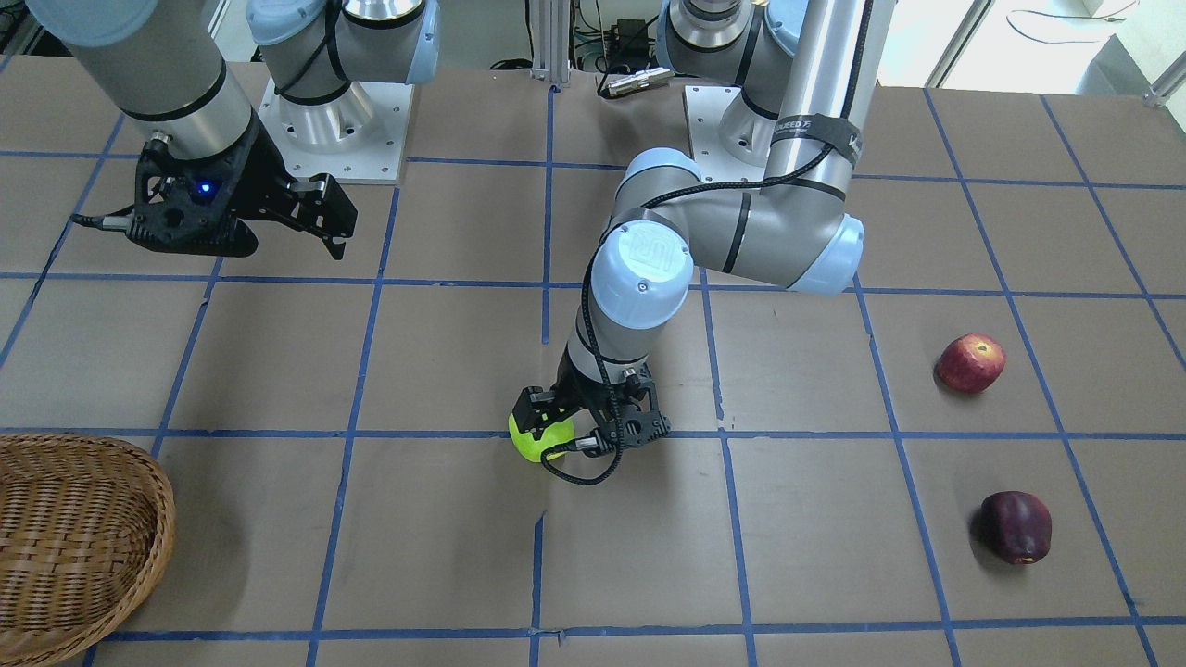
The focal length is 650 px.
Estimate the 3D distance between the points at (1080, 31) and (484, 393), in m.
3.078
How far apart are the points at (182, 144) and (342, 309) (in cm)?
50.5
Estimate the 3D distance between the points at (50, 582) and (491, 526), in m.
0.486
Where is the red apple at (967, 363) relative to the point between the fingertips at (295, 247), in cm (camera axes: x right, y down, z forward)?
79.6, 12.3, 23.8
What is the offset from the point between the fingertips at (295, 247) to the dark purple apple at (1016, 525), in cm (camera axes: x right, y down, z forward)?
78.9, 30.9, 12.5
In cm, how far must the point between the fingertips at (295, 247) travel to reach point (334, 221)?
9.6
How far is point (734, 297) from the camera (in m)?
0.977
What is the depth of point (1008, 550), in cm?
76.3
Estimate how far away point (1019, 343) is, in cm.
95.5
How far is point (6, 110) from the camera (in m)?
1.093
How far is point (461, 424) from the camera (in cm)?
85.5
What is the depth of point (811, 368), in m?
0.922
